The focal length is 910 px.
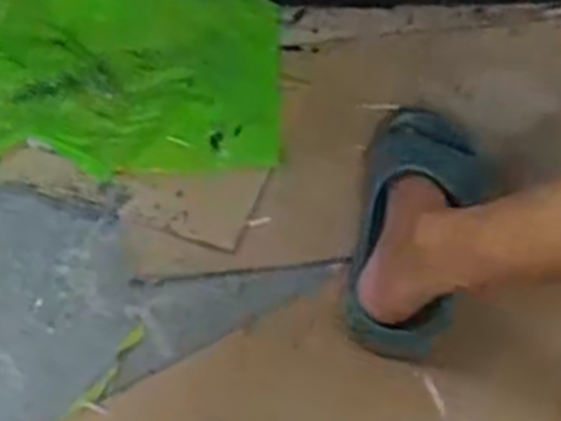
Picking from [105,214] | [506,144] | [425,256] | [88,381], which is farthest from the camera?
[506,144]

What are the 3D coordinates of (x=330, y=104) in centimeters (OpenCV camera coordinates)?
(5.5, -11.9, 103.6)

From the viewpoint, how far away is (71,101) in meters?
0.995

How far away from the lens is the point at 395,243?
0.761 metres

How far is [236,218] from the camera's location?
35.92 inches

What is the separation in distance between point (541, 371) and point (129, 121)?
490 mm

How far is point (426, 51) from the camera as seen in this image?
3.552ft

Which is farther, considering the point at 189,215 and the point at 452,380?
the point at 189,215

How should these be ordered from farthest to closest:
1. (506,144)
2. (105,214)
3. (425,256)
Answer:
(506,144) → (105,214) → (425,256)

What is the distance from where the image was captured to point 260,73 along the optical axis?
1042mm

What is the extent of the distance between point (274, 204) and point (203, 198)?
0.073 m

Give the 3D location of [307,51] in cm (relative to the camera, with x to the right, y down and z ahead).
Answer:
(3.1, -18.6, 108.9)

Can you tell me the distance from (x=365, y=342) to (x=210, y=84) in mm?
351

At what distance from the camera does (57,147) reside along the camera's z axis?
3.135ft

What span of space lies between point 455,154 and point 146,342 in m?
0.346

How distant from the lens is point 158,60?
3.362 feet

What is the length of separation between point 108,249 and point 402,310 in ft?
0.965

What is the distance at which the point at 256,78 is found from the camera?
1.035 meters

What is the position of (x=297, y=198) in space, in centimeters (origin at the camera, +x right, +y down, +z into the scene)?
(1.7, -1.2, 94.2)

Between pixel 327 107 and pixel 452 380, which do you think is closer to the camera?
pixel 452 380

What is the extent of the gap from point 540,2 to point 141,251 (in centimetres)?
59.6

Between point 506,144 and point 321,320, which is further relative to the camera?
point 506,144

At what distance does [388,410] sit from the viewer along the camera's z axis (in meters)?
0.784
